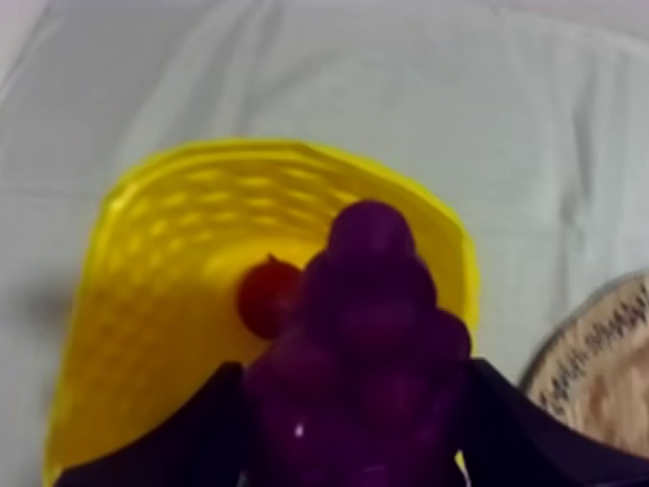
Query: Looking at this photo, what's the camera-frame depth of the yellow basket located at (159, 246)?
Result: approximately 11.0 inches
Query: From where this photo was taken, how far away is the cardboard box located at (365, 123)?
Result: not in this picture
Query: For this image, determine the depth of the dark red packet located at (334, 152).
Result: can't see any dark red packet
